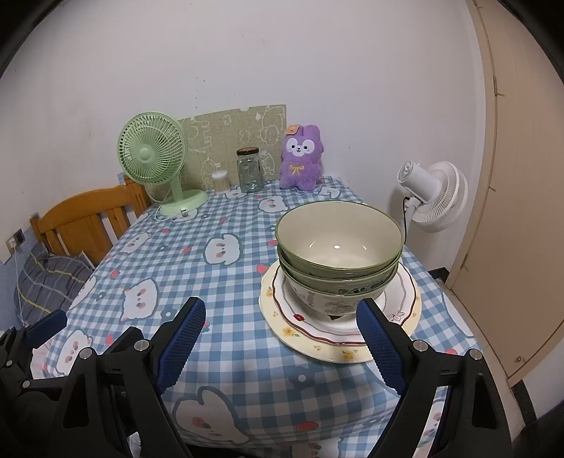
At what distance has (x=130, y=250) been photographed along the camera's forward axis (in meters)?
0.448

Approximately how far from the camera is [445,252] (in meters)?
1.088

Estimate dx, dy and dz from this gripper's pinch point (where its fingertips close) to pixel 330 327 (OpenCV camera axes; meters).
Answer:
(0.053, 0.057, 0.091)

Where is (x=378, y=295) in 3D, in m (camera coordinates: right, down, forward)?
(0.091, 0.049, 0.184)

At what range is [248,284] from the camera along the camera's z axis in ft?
1.101

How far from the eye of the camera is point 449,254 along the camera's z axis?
3.592ft

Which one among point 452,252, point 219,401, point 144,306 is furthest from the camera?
point 452,252

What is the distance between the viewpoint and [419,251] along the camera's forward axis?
1048 millimetres

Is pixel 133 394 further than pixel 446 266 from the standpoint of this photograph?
No

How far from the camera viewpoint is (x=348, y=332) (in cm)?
20.3

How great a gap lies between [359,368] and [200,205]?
1.997 ft

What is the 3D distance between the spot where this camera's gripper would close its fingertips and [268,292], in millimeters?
137

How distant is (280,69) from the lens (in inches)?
21.80

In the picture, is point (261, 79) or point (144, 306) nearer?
point (144, 306)

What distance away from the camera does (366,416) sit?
152 mm

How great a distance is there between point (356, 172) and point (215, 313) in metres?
0.730

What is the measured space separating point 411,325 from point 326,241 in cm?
14.0

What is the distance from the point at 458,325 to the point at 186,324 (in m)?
0.334

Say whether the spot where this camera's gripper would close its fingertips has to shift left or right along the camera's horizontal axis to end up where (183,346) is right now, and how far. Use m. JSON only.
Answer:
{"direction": "left", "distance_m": 0.045}

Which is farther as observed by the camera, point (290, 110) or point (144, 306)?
point (290, 110)

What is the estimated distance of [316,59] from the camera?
536 mm

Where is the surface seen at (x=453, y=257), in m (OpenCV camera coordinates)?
(1.136, 0.099, 1.089)

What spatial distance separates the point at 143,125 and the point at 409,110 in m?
0.930

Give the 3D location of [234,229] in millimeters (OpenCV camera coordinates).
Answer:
(-105, -30, 493)

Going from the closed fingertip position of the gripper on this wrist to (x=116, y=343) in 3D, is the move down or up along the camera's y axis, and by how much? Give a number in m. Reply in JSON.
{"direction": "down", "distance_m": 0.024}

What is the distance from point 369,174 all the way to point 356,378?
779 millimetres

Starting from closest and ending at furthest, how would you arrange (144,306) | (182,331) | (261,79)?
(182,331), (144,306), (261,79)
